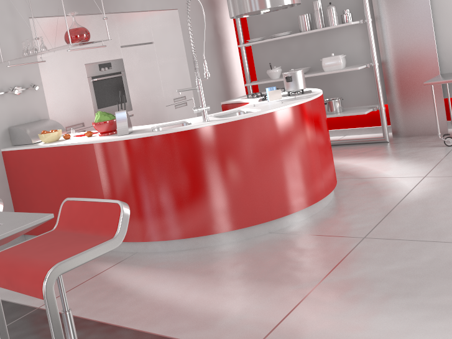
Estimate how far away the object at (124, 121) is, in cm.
418.2
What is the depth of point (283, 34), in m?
6.81
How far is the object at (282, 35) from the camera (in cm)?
683.0
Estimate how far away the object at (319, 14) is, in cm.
651.6
